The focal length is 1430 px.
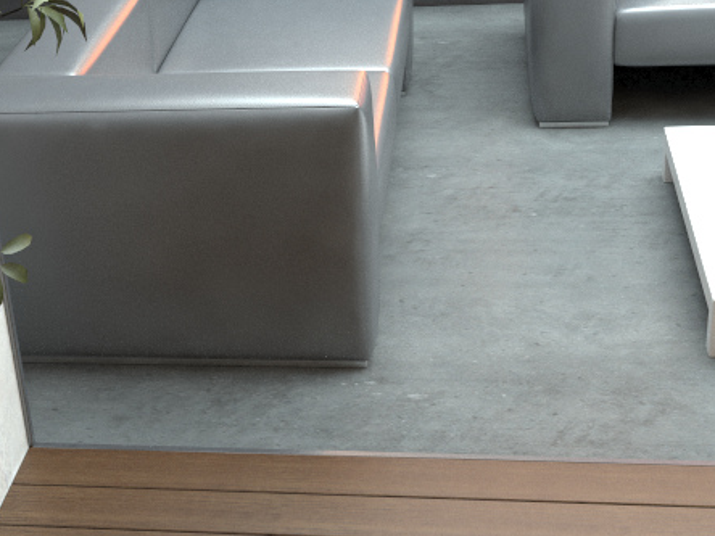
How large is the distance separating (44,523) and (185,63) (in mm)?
1710

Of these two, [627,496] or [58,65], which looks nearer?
[627,496]

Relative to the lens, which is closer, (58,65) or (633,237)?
(58,65)

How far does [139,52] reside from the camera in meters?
3.84

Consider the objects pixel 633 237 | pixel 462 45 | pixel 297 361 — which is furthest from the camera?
pixel 462 45

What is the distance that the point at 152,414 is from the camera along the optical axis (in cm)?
319

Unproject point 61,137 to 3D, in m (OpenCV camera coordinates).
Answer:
(-0.65, -0.29, 3.09)

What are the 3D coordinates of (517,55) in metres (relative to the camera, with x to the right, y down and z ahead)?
(0.56, -0.76, 5.17)

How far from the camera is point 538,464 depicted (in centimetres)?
297

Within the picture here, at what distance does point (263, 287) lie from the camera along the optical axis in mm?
3216

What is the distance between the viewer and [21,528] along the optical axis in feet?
9.24

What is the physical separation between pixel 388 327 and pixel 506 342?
0.94 feet

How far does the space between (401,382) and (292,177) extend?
549 mm

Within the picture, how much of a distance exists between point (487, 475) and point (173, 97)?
1.04 meters

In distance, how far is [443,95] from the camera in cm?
485

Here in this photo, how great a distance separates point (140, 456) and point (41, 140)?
2.38ft

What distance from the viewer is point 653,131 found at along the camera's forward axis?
14.8ft

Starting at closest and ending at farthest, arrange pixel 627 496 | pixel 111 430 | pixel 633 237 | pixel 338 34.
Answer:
pixel 627 496
pixel 111 430
pixel 633 237
pixel 338 34

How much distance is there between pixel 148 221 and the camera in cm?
316

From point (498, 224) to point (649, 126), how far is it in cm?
83

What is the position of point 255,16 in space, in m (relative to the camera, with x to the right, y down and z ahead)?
(-0.32, -0.79, 4.45)

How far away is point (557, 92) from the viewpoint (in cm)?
448

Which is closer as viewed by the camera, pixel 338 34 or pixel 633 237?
pixel 633 237
